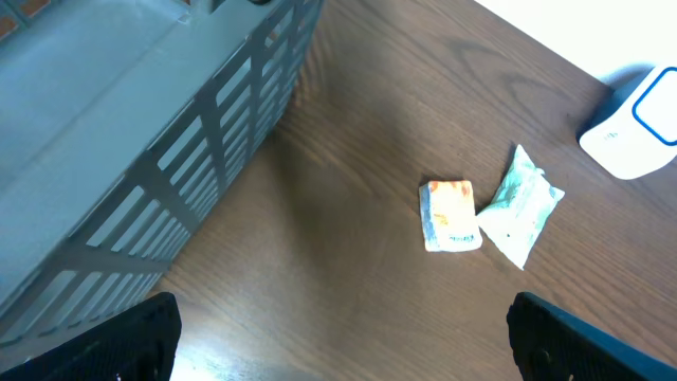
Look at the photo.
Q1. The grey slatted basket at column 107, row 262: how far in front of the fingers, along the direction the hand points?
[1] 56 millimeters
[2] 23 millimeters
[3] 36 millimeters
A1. 1

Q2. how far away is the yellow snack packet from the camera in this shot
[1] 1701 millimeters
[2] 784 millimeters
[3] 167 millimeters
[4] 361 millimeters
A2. 4

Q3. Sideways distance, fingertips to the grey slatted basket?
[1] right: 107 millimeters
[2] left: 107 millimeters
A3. 2

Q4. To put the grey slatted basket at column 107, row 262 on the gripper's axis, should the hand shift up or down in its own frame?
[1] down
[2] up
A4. 1

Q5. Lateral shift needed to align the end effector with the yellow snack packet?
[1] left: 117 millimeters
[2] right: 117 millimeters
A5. 2

